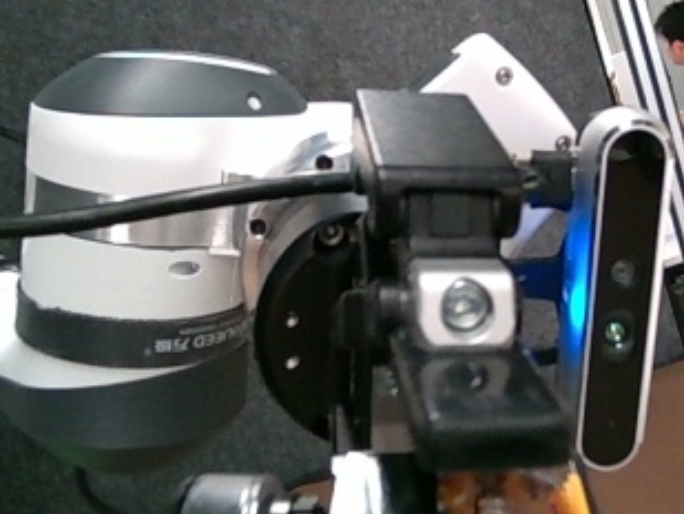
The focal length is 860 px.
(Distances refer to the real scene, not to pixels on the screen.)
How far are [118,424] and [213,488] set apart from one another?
7.47 inches

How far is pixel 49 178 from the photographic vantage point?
297 millimetres

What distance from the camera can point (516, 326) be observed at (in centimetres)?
13.9

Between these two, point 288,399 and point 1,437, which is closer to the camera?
point 288,399

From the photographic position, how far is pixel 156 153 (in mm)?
285

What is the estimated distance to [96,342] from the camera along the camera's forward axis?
312 millimetres

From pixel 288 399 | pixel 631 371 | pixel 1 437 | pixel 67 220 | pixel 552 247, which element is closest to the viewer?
pixel 631 371

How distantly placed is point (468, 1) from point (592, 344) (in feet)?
3.826

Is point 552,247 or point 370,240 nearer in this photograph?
point 370,240

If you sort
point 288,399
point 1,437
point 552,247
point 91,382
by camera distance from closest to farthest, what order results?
point 552,247 < point 288,399 < point 91,382 < point 1,437

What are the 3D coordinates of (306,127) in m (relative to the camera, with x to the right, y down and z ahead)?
(-0.012, -0.045, 0.304)

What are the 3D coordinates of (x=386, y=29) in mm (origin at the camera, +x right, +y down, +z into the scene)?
(68, -339, 1280)

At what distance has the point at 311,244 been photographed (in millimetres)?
228

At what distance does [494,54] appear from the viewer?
274mm

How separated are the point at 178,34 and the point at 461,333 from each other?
1.216 meters

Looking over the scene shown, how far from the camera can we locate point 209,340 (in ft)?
1.047

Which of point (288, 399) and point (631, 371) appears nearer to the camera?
point (631, 371)

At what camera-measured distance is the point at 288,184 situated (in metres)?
0.223

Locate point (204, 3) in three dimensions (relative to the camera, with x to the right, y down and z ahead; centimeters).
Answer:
(-19.5, -36.8, 127.4)

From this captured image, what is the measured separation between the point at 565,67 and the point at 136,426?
1.100 meters

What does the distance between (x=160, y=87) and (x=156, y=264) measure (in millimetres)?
60

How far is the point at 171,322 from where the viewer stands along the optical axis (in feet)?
1.019

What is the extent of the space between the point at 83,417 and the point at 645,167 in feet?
0.731
